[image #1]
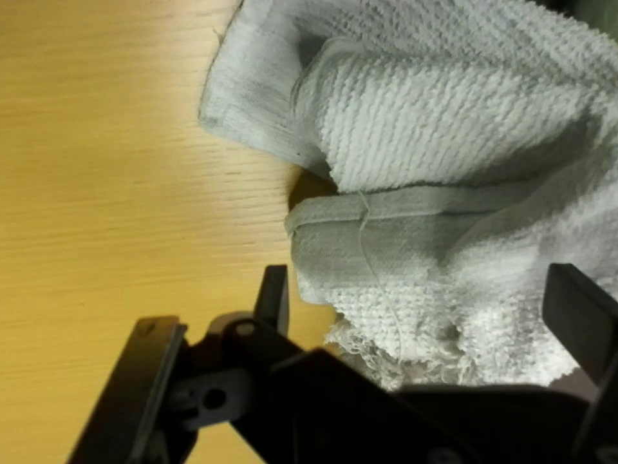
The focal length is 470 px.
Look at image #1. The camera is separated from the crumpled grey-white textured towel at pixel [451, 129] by 0.182 meters.
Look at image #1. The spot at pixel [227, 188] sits 0.279 meters from the camera.
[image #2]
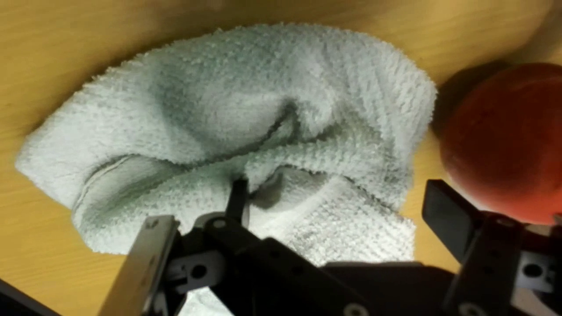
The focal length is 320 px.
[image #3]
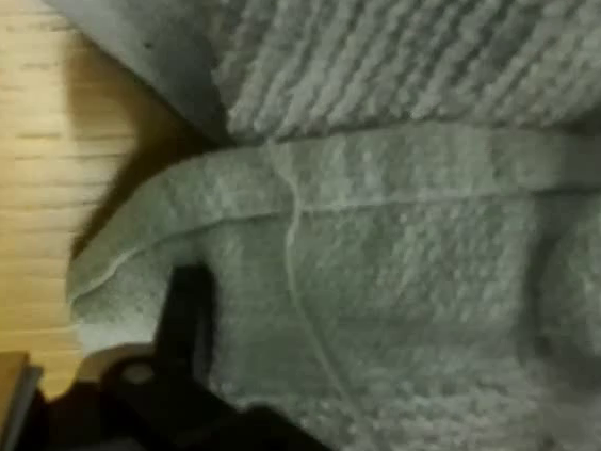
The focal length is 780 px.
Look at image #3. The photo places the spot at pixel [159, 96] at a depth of 0.163 meters.
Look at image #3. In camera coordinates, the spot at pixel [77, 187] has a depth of 0.171 meters.
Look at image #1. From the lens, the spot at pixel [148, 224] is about 0.292 meters away.
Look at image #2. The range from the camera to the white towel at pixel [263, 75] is 0.136 meters.
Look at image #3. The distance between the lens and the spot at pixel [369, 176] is 0.144 meters.
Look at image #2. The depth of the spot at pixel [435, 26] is 0.150 meters.
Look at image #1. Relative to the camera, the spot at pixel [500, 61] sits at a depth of 0.175 meters.
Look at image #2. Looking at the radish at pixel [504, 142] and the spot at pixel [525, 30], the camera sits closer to the radish at pixel [504, 142].
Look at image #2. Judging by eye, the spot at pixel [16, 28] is 0.132 meters from the camera.
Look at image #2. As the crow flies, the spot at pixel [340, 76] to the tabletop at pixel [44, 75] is 0.134 meters.
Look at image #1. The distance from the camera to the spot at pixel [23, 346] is 0.347 meters.
